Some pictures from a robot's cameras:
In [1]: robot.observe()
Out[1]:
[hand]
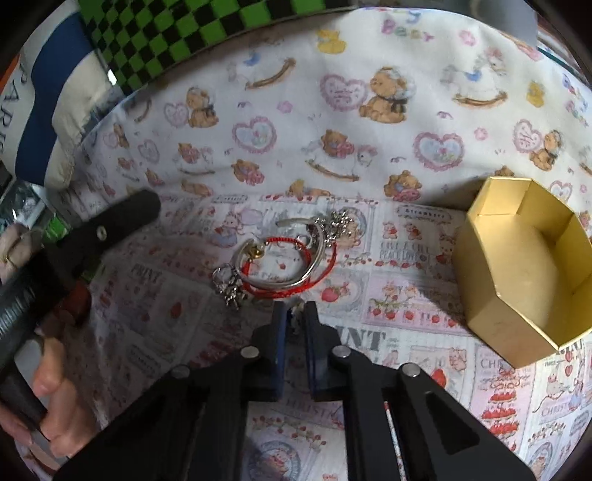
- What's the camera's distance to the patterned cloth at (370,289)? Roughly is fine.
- 13 cm.
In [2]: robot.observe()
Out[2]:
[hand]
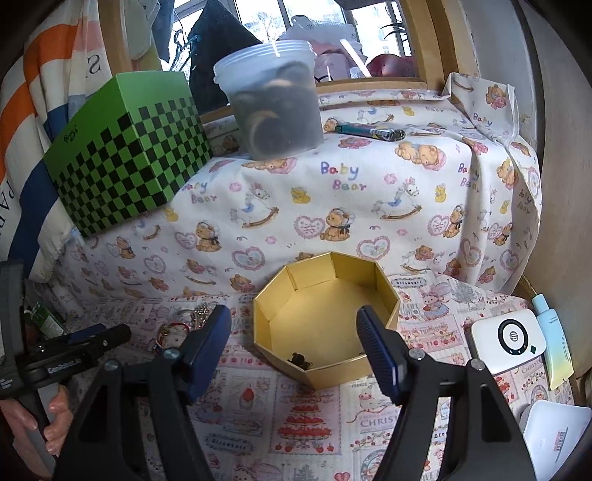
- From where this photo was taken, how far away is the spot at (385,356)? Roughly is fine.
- 7 cm.
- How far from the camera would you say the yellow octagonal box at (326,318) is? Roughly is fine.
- 21 cm.
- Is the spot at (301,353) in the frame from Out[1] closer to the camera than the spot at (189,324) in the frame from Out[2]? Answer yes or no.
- Yes.
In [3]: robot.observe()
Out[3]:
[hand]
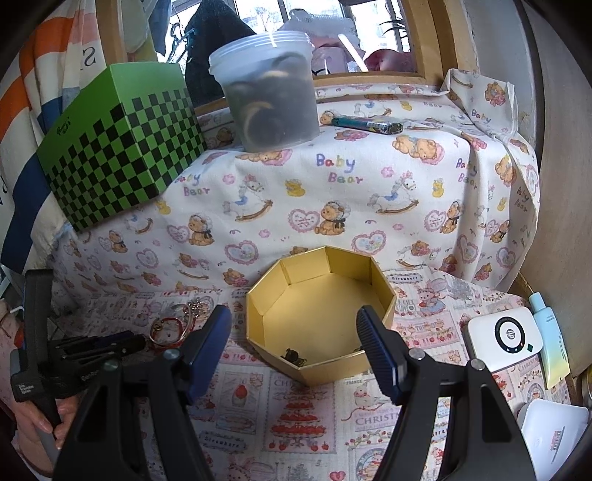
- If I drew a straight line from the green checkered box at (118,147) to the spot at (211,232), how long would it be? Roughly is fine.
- 13 cm.
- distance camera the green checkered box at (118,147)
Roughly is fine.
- 13 cm.
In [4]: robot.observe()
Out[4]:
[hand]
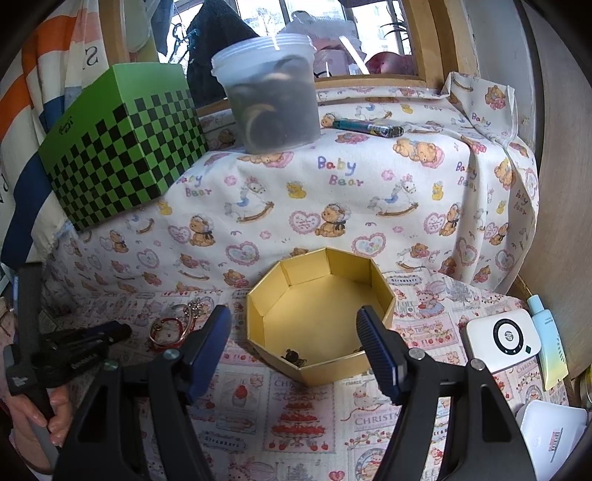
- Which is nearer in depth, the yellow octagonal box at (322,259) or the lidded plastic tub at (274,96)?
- The lidded plastic tub.
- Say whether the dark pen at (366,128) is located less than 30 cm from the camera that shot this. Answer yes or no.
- Yes.
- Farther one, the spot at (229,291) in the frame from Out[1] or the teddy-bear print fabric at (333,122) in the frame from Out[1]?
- The spot at (229,291) in the frame from Out[1].
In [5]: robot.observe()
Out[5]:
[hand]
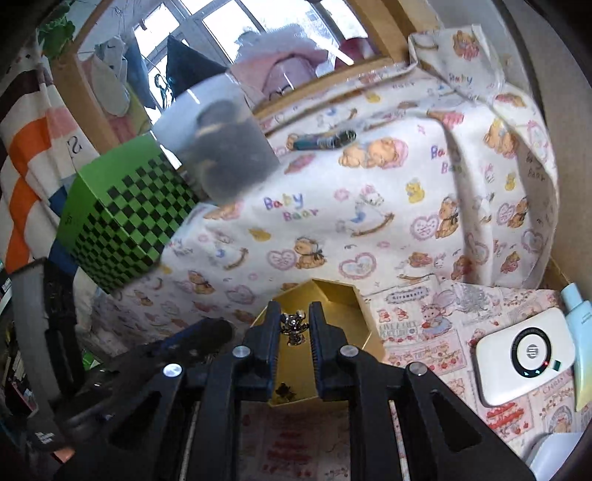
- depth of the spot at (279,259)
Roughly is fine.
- 21 cm.
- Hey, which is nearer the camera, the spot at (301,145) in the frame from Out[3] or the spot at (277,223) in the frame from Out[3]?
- The spot at (301,145) in the frame from Out[3].
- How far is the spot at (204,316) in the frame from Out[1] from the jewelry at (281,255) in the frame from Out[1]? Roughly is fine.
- 7 cm.
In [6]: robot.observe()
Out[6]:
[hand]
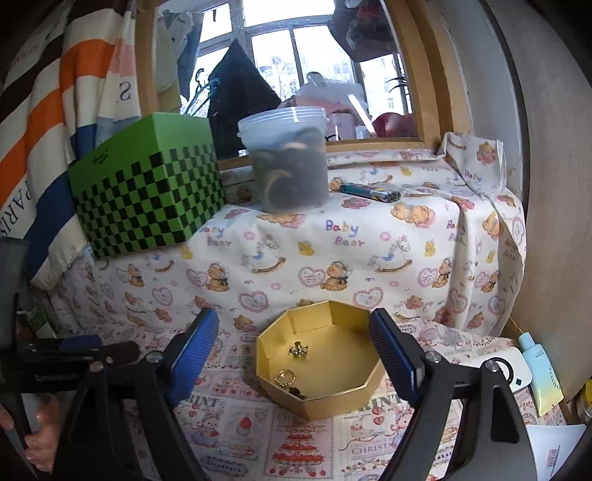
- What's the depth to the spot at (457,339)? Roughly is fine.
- 20 cm.
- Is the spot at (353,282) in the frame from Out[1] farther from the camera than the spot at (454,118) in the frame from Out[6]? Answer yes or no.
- No.
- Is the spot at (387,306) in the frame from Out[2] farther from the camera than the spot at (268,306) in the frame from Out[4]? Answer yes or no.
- No.
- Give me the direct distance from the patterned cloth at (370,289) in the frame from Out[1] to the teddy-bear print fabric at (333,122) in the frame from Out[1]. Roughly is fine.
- 11 cm.
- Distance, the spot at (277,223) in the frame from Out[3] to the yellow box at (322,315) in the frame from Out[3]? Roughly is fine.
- 10 cm.
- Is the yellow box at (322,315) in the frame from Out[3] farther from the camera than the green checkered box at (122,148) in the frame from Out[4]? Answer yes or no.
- Yes.
